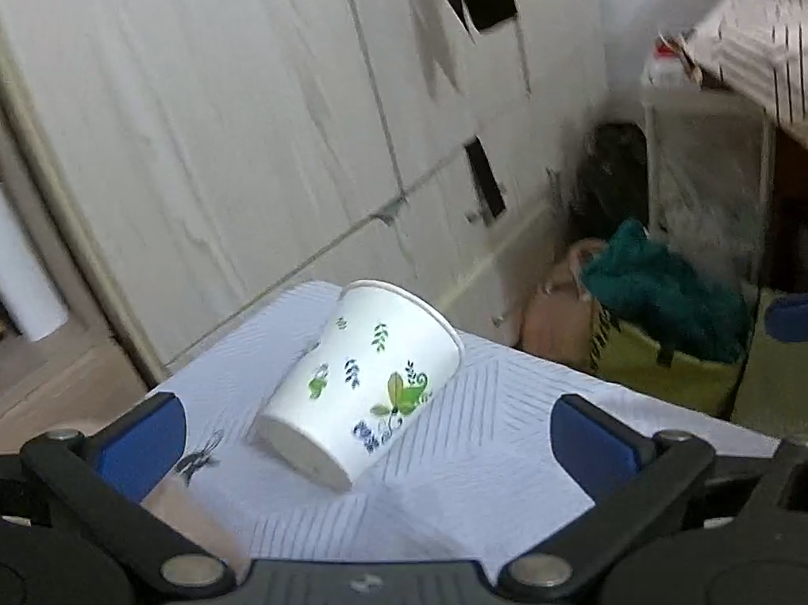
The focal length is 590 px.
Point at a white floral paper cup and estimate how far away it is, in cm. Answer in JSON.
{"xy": [387, 353], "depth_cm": 25.7}
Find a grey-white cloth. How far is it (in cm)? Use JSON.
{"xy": [471, 482], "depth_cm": 24.9}
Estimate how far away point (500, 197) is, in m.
0.968
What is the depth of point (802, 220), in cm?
77.5
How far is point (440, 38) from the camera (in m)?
0.777
